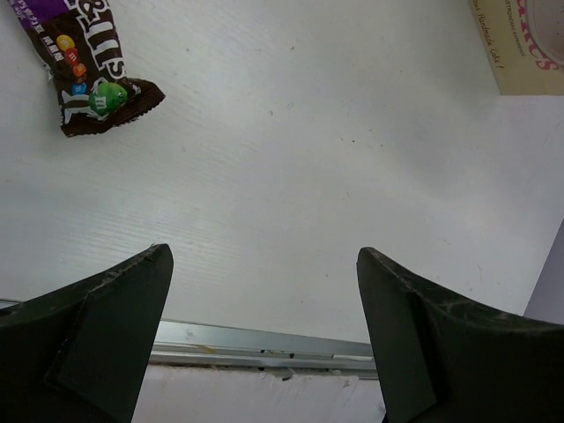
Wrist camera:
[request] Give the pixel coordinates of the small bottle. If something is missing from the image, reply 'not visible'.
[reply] not visible
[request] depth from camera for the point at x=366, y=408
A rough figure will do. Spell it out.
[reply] forty-five centimetres
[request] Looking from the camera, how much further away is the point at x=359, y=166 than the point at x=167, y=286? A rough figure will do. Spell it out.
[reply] twenty centimetres
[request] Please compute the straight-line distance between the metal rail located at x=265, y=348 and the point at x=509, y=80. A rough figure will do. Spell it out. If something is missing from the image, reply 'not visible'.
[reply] forty-three centimetres
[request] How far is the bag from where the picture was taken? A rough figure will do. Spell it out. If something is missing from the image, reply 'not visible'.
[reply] thirty-six centimetres
